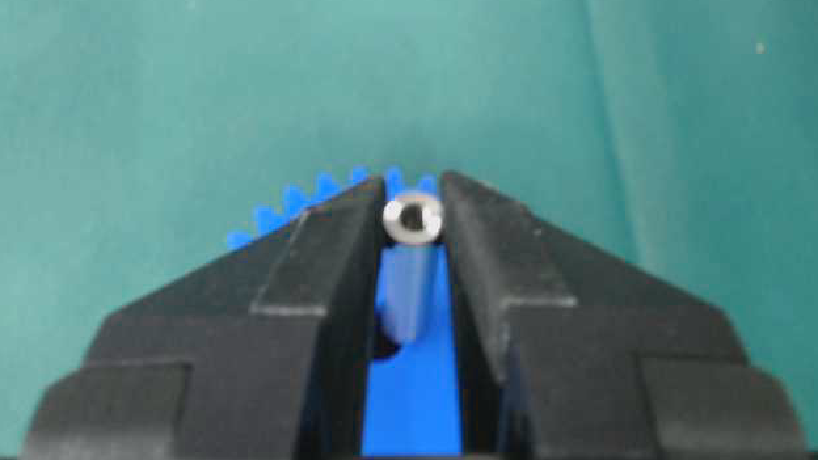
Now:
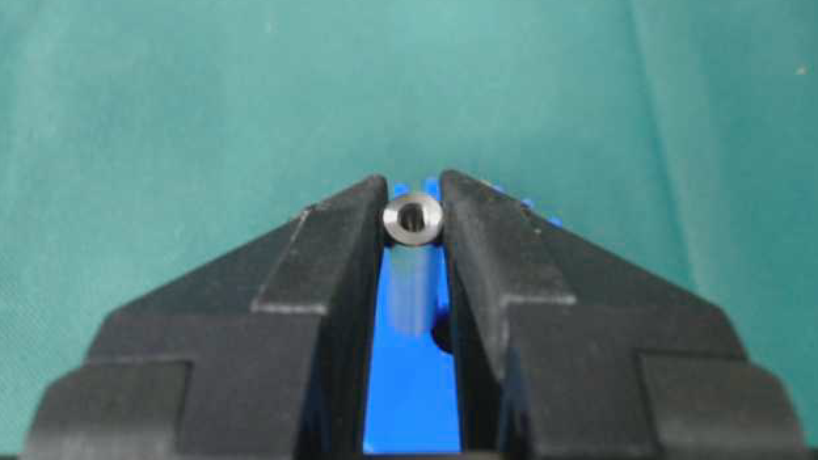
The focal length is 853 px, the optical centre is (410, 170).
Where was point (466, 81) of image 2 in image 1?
[403, 63]
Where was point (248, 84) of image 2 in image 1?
[168, 67]
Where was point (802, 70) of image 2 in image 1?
[762, 48]
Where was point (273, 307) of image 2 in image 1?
on the gripper
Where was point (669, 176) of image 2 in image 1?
[618, 164]
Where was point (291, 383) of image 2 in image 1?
on the gripper
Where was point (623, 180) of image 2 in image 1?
[569, 169]
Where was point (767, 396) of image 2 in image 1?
on the gripper
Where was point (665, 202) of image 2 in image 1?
[613, 192]
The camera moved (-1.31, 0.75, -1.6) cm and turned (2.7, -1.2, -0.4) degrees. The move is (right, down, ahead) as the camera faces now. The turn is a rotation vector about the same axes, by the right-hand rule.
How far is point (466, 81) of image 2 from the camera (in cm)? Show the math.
Match in image 1: (403, 63)
Lens distortion: small
With the camera's turn undone = (403, 63) rotated by (-2.7, 1.2, 0.4) degrees = (421, 104)
Disparity in x = 421 − 466 = -45 px
Pixels from centre = 421 − 410 = 11 px
Depth = (focal length × move right − pixels from centre × move ahead) / disparity = (853 × (-1.31) − 11 × (-1.6)) / (-45) = (-1117.43 − (-17.6)) / (-45) = -1099.83 / (-45) = 24.4 cm
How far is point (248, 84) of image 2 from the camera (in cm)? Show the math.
Match in image 1: (168, 67)
Lens distortion: small
With the camera's turn undone = (168, 67) rotated by (-2.7, 1.2, 0.4) degrees = (189, 106)
Disparity in x = 189 − 248 = -59 px
Pixels from centre = 189 − 410 = -221 px
Depth = (focal length × move right − pixels from centre × move ahead) / disparity = (853 × (-1.31) − (-221) × (-1.6)) / (-59) = (-1117.43 − 353.6) / (-59) = -1471.03 / (-59) = 24.9 cm
